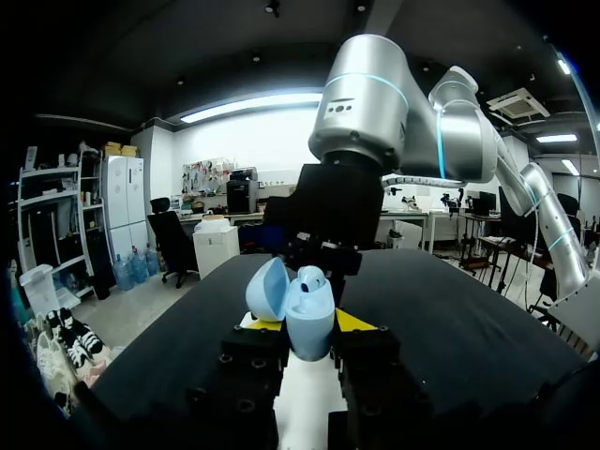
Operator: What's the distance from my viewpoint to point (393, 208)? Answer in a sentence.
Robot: Point (393, 208) sits about 2449 millimetres away.
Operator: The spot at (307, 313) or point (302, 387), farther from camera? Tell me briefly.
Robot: Farther: point (302, 387)
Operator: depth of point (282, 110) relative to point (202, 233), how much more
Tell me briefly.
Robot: Looks like 891 millimetres.
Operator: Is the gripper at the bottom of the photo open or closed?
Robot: Partly closed, around an object
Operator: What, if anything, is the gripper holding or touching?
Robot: The gripper is holding a small light blue case with rounded edges and its lid open.
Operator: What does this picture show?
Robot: A wide-angle view of a workshop or lab shows a gripper over a black table, with a silver robot arm, shelves, water jugs and an office chair around it.
